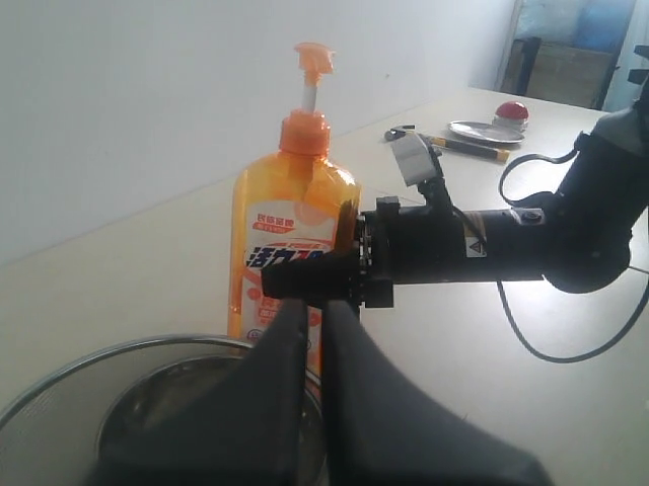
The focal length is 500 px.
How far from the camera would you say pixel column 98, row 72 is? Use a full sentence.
Pixel column 98, row 72 has a depth from the camera of 58.5cm.
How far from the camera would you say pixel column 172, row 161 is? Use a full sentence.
Pixel column 172, row 161 has a depth from the camera of 72.8cm.
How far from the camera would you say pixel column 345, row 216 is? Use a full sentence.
Pixel column 345, row 216 has a depth from the camera of 35.0cm.
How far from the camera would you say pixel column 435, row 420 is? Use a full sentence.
Pixel column 435, row 420 has a depth from the camera of 6.7cm.
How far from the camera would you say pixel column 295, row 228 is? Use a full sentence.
Pixel column 295, row 228 has a depth from the camera of 34.9cm.
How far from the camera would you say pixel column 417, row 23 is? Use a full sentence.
Pixel column 417, row 23 has a depth from the camera of 127.3cm.
